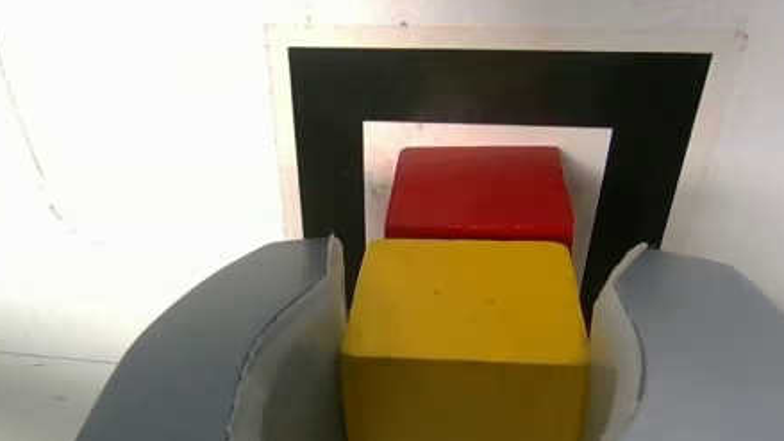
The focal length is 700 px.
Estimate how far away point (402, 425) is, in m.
0.114
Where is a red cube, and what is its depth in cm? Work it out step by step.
Location: (452, 193)
Edges: (394, 188), (568, 198)
Size in the image = √((568 − 394)² + (198 − 188)²) = 174 px
True size ≈ 3.8 cm
Depth = focal length × true size ÷ size in the image = 700 × 3.8 ÷ 174 = 15.3 cm
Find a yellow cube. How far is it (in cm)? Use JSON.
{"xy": [465, 372], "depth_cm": 10.7}
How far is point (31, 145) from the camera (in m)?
0.197
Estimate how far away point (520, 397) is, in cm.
10.7
